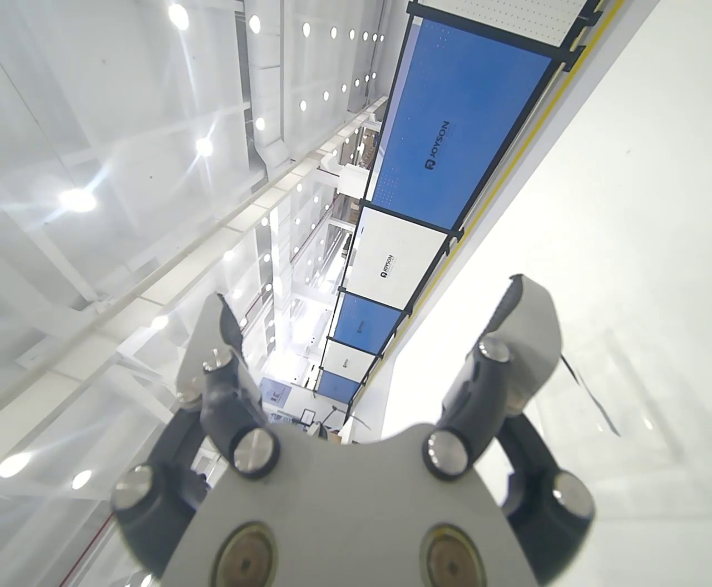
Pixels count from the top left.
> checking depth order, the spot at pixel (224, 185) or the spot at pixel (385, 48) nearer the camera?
The spot at pixel (224, 185).
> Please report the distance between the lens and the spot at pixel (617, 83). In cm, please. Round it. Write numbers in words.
Twenty-eight centimetres.
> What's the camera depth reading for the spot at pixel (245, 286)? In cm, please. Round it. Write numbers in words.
Seven hundred ninety-six centimetres.
